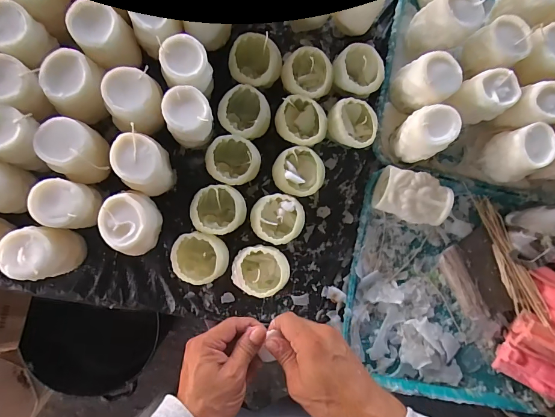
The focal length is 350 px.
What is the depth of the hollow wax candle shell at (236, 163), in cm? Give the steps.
Edges: (205, 160), (261, 160)
Actual size ≈ 8.5 cm
Apparent size = 261 - 205 = 56 px
Depth = focal length · actual size / apparent size = 350 · 8.5 / 56 = 53.1 cm
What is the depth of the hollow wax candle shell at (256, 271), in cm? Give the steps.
Edges: (231, 271), (290, 271)
Actual size ≈ 8.6 cm
Apparent size = 290 - 231 = 59 px
Depth = focal length · actual size / apparent size = 350 · 8.6 / 59 = 51.0 cm
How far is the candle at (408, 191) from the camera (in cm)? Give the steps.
Edges: (375, 183), (452, 208)
Actual size ≈ 12.8 cm
Apparent size = √((452 - 375)² + (208 - 183)²) = 81 px
Depth = focal length · actual size / apparent size = 350 · 12.8 / 81 = 55.3 cm
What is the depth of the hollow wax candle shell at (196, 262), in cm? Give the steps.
Edges: (170, 258), (229, 258)
Actual size ≈ 8.5 cm
Apparent size = 229 - 170 = 59 px
Depth = focal length · actual size / apparent size = 350 · 8.5 / 59 = 50.4 cm
